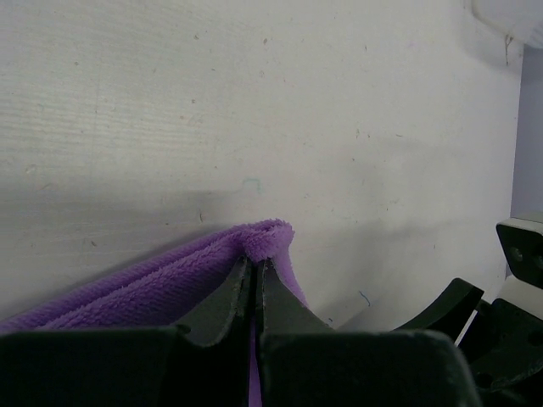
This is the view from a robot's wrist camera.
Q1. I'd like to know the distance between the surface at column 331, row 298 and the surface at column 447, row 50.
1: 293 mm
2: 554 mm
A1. 1: 293 mm

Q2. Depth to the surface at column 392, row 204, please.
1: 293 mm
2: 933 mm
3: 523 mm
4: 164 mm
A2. 1: 293 mm

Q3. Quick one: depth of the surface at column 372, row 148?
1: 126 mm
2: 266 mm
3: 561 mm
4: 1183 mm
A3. 2: 266 mm

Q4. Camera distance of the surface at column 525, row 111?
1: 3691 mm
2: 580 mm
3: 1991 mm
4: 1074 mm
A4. 2: 580 mm

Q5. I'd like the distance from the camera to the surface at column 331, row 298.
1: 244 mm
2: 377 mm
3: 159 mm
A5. 1: 244 mm

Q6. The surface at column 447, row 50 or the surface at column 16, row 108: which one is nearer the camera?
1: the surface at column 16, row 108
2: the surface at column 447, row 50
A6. 1: the surface at column 16, row 108

